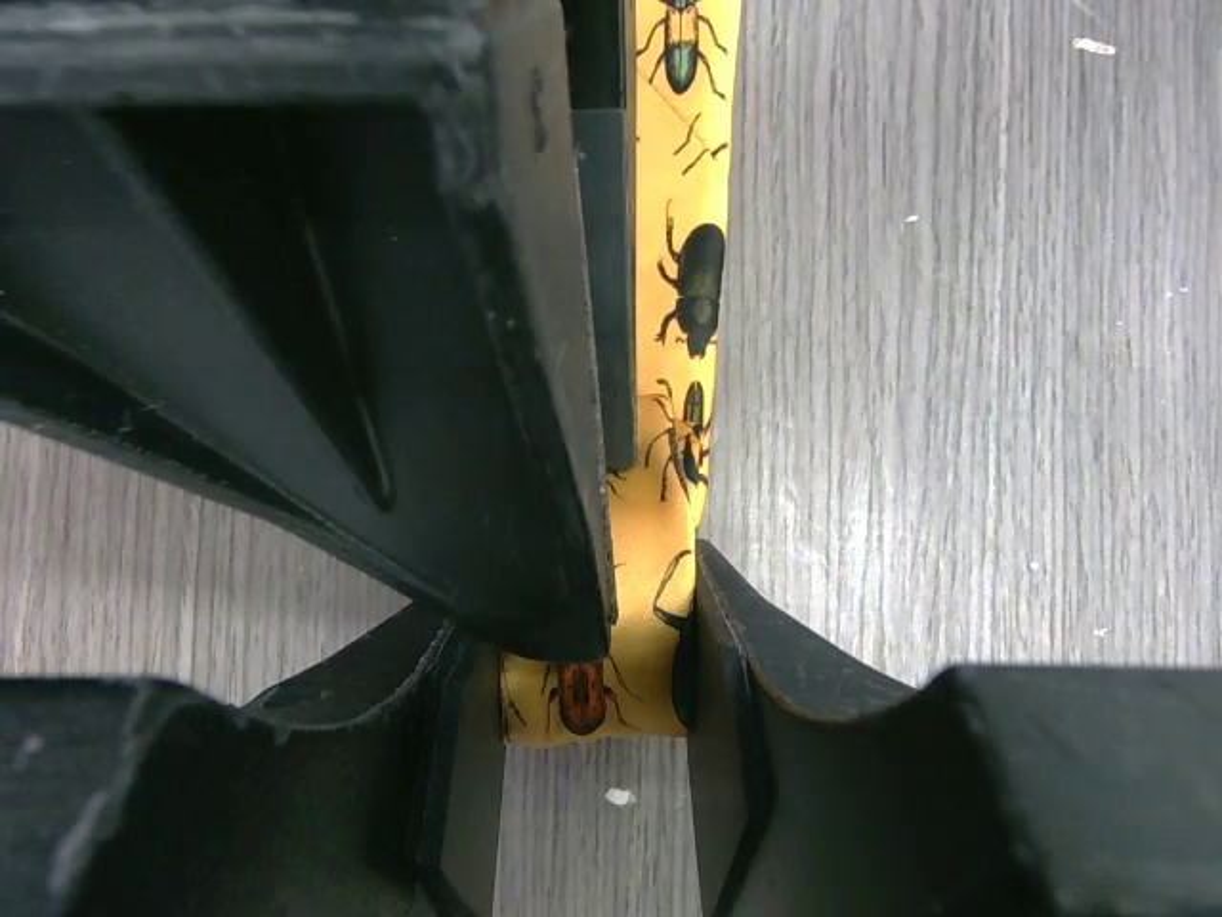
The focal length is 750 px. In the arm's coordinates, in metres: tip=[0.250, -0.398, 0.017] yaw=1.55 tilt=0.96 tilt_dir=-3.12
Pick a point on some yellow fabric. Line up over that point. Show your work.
Yellow fabric: pixel (680, 125)
Spot straight below the gripper: (596, 554)
Error right in the picture ~ 0.016 m
Error up in the picture ~ 0.075 m
Picture right, in the arm's axes = (cos(yaw), sin(yaw)) = (cos(1.55), sin(1.55)) = (0.021, 1.000)
Picture up, in the arm's axes = (-sin(yaw), cos(yaw)) = (-1.000, 0.021)
Move = error right * picture right + error up * picture up = 0.016 * (0.021, 1.000) + 0.075 * (-1.000, 0.021) = (-0.075, 0.018) m
Goal = tip + move = (0.250, -0.398) + (-0.075, 0.018) = (0.175, -0.380) m
Distance to move = sqrt((-0.075)**2 + 0.018**2) = 0.077 m
Lined up before moving (within 0.02 m)? 0.077 >= 0.02, so no
